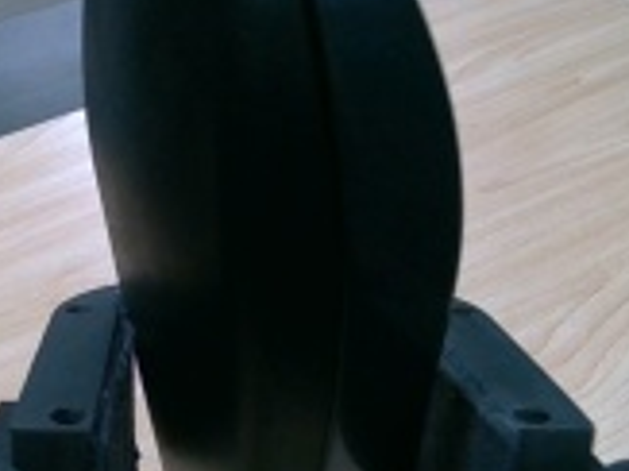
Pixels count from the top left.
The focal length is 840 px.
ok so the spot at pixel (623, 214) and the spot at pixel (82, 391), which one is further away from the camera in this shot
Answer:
I think the spot at pixel (623, 214).
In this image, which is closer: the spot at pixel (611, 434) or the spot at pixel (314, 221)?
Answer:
I'd say the spot at pixel (314, 221).
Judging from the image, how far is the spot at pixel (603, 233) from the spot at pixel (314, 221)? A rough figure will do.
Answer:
Close to 0.41 m.
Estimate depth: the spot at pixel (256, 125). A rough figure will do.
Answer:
About 0.07 m from the camera.
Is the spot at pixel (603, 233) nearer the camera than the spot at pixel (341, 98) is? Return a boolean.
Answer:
false
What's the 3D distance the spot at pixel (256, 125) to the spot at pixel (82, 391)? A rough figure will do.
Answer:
approx 0.03 m
